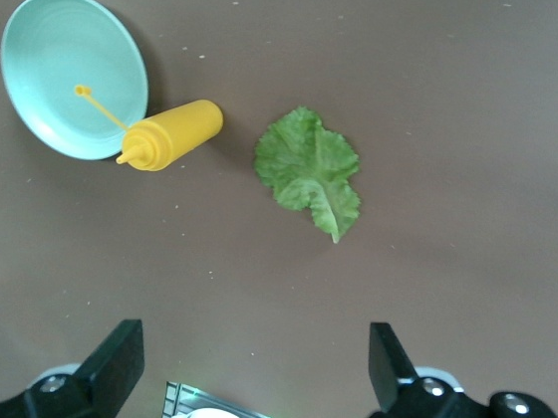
Toward which side of the frame must the yellow squeeze bottle be moved to get to the lettuce leaf? Pick left or right.
(A) left
(B) right
(B)

To avoid the lettuce leaf, does the gripper need to move down or up in the image?
(A) up
(B) down
(B)

